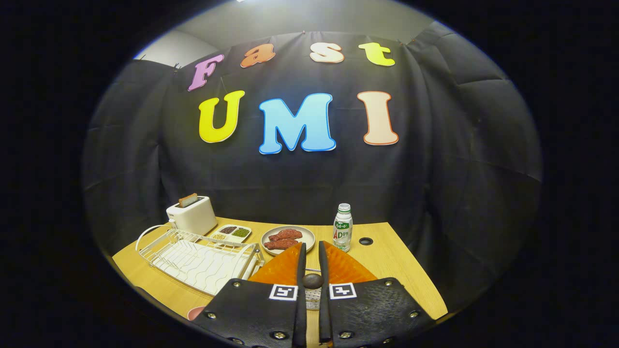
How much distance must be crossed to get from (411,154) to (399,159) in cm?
7.8

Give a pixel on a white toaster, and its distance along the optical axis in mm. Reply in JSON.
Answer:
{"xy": [192, 215], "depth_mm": 474}

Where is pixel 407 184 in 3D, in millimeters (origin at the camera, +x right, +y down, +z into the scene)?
(439, 22, 651)

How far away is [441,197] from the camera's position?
0.557m

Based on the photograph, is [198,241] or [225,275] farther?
[198,241]

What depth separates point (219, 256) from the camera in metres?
0.398

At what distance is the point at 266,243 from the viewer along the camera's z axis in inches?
19.92

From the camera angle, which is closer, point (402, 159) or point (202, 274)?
point (202, 274)

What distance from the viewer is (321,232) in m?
0.631

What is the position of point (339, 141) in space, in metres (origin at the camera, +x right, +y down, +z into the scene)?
(0.106, -0.186, 0.633)

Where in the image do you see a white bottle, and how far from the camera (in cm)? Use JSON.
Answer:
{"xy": [342, 226], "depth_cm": 44.1}

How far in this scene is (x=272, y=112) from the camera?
0.634 metres

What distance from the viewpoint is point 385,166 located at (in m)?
0.639

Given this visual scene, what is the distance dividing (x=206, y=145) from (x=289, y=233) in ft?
2.153

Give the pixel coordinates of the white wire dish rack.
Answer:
[193, 261]

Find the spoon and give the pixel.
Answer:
(313, 280)

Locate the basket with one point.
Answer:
(313, 299)

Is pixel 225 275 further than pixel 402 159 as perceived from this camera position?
No

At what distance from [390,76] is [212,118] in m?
0.953

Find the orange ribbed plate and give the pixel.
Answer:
(348, 266)

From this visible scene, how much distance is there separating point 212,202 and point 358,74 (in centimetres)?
106.5

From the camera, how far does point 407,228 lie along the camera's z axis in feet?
2.291

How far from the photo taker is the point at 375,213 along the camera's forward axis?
680 millimetres
